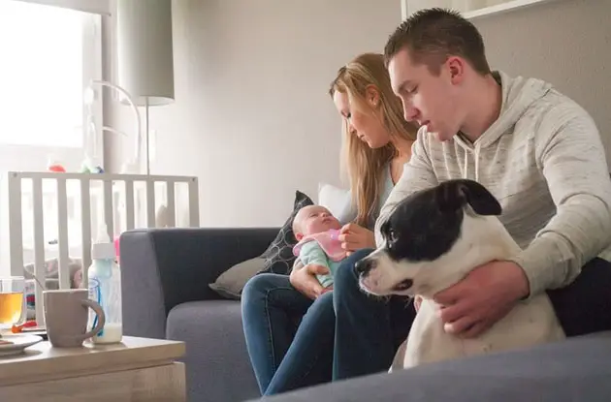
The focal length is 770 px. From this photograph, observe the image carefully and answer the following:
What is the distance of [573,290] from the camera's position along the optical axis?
3.54 ft

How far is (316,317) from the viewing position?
156 cm

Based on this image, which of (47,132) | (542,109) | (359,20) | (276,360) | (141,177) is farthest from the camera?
(47,132)

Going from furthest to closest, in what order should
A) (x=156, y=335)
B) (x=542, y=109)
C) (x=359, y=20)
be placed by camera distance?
1. (x=359, y=20)
2. (x=156, y=335)
3. (x=542, y=109)

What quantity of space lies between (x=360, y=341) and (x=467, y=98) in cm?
48

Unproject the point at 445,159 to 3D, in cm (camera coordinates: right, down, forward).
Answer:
(27, -8, 149)

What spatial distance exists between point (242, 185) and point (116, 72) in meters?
1.28

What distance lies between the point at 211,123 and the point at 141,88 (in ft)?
1.18

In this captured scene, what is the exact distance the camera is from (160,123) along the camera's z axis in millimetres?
3977

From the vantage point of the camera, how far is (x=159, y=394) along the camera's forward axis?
139 cm

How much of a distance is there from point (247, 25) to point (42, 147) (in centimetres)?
141

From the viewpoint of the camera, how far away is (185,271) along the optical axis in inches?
93.0

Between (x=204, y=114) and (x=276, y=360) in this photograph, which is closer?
(x=276, y=360)

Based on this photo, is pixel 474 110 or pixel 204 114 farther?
pixel 204 114

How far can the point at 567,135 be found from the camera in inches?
48.8

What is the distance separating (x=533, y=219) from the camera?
1.36 meters

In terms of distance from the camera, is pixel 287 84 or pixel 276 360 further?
pixel 287 84

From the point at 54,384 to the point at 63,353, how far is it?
77 mm

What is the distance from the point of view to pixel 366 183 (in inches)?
79.8

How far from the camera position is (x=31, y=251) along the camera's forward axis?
3943 millimetres

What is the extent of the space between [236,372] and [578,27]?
1276mm

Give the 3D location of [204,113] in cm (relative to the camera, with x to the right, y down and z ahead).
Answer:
(-48, -42, 368)

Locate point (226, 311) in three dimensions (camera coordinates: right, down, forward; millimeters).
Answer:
(-212, 297, 2070)
